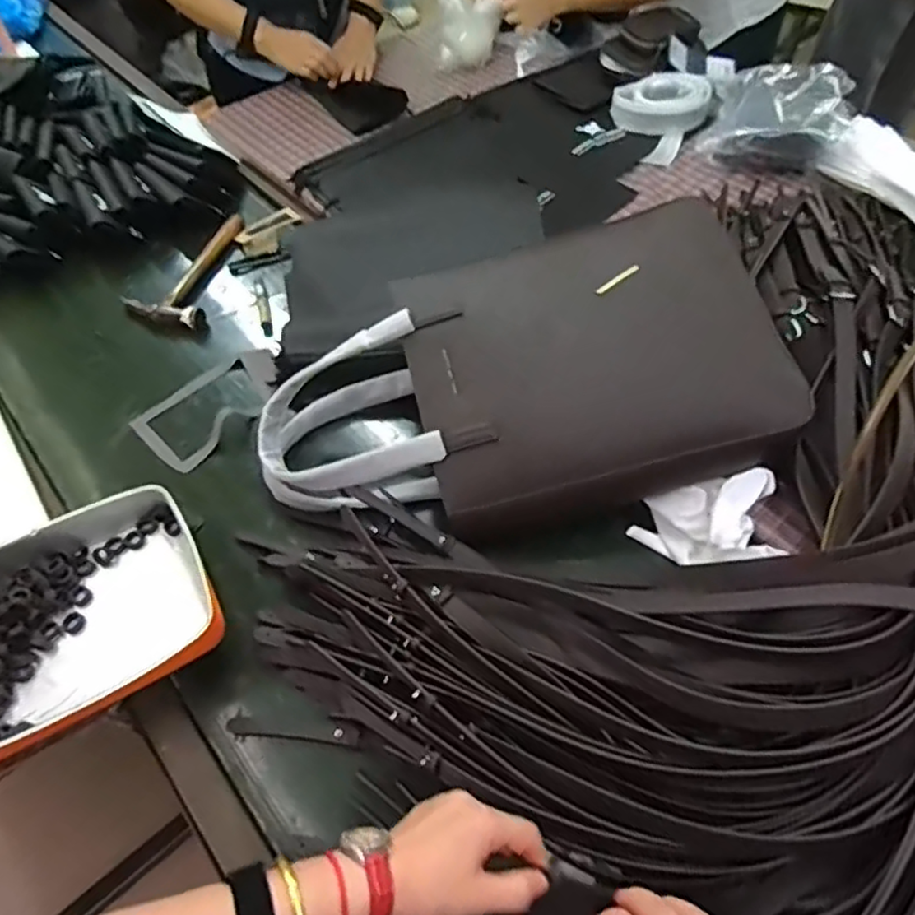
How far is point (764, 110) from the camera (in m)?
0.96
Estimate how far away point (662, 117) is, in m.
1.03
